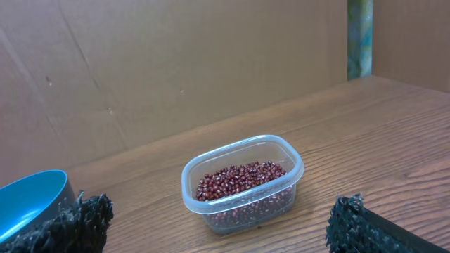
[request] Which way should the end effector shift to line up with the blue bowl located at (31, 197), left or right?
[reply] Left
[request] With 30 centimeters more along my pointing direction, would I still be short of the blue bowl? (Y/N)
[reply] N
